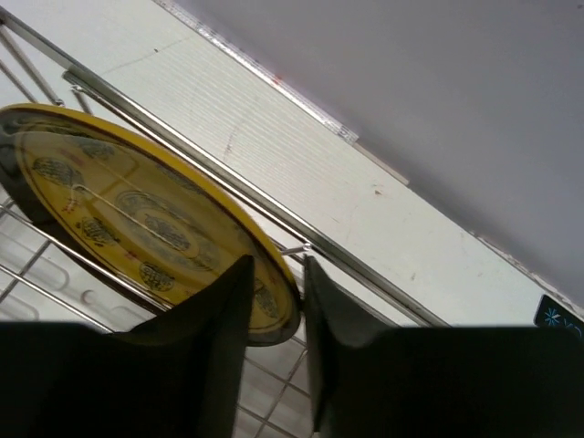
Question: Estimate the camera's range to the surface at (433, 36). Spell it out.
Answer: Twenty centimetres

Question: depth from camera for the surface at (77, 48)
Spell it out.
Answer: Twenty-six centimetres

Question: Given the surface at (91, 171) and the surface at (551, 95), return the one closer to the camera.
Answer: The surface at (91, 171)

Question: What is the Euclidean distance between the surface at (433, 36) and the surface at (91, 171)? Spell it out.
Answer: Nineteen centimetres

